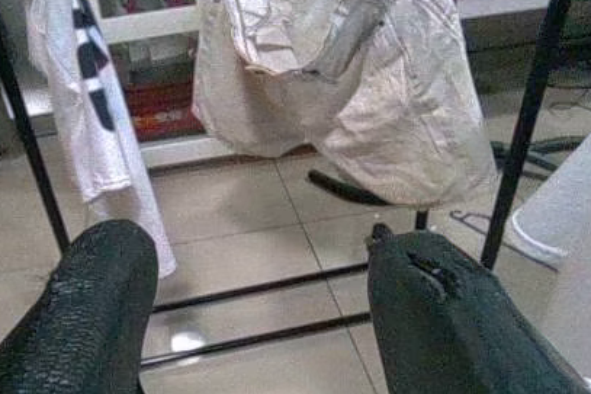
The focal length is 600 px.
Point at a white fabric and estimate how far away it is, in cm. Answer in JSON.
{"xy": [331, 50], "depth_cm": 81.7}
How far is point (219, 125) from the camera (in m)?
1.062
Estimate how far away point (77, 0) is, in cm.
76.2
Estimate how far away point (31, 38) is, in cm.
83.4
